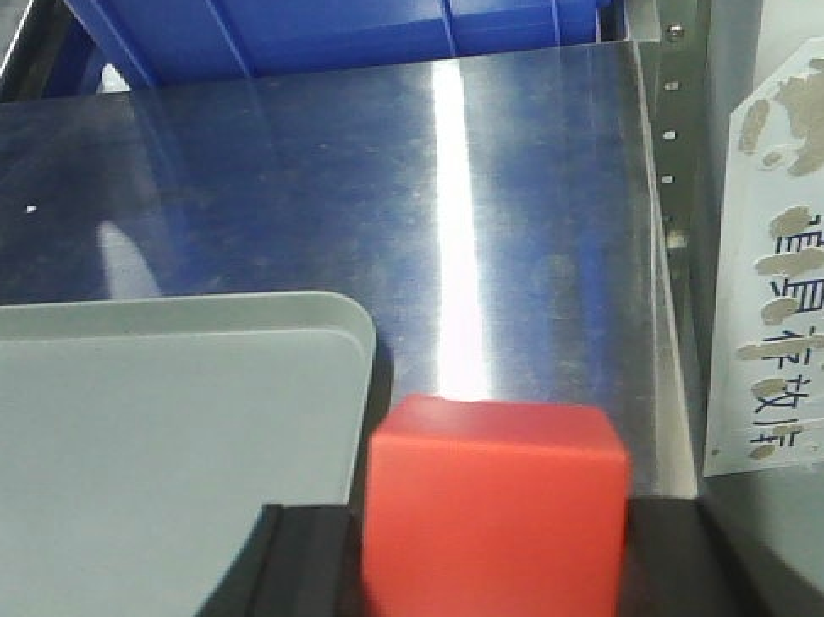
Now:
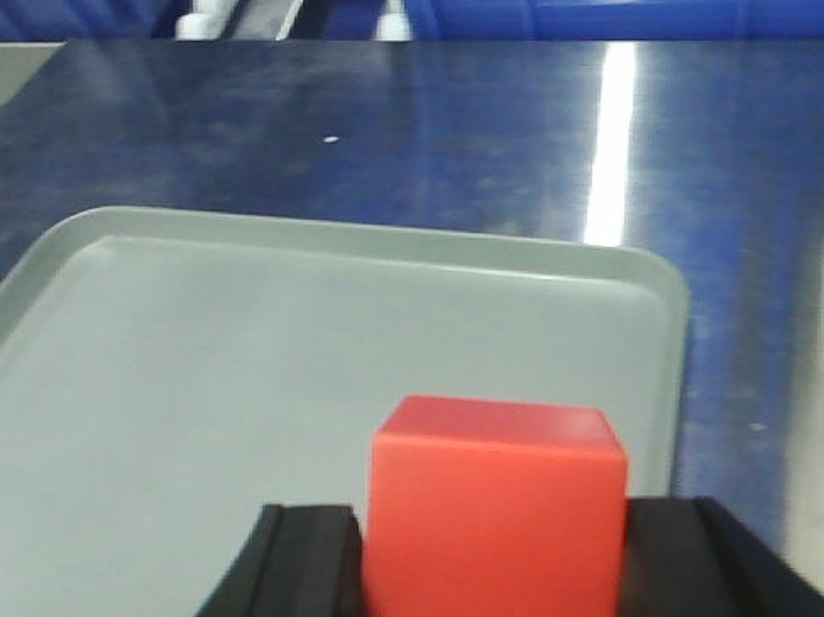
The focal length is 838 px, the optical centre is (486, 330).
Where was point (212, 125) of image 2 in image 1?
out of view
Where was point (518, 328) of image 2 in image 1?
[216, 393]
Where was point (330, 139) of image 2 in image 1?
[31, 209]
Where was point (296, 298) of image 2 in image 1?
out of view
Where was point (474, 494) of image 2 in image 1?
moved
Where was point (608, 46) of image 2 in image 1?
[320, 76]
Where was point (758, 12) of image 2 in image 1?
[467, 27]
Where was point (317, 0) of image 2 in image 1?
[30, 57]
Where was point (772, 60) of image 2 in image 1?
[479, 75]
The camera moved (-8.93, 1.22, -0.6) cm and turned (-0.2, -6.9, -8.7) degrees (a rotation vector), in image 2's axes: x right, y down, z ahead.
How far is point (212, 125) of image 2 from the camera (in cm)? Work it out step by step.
Same point in image 1: out of view, so can't triangulate
Estimated depth: about 53.6 cm
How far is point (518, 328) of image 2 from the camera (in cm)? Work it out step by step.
Same point in image 1: (216, 393)
Lens distortion: small
With the camera's turn undone = (216, 393) rotated by (0.2, 6.9, 8.7) degrees = (317, 355)
Shift in x = 317 - 518 = -201 px
Pixels from centre = 317 - 486 = -169 px
Depth = (focal length * move right - pixels from centre * move ahead) / shift = (838 * (-8.93) - (-169) * (-0.6)) / (-201) = (-7483.34 - 101.4) / (-201) = -7584.74 / (-201) = 37.7 cm
